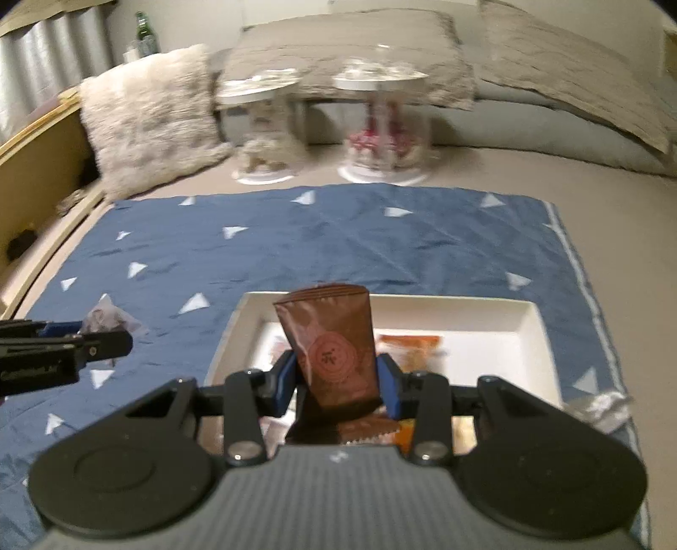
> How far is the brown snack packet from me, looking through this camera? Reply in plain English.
The camera sees the brown snack packet at a depth of 127 mm.
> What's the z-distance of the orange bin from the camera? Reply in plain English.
I can't answer that: there isn't an orange bin in the photo.
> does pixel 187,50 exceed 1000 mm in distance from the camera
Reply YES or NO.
NO.
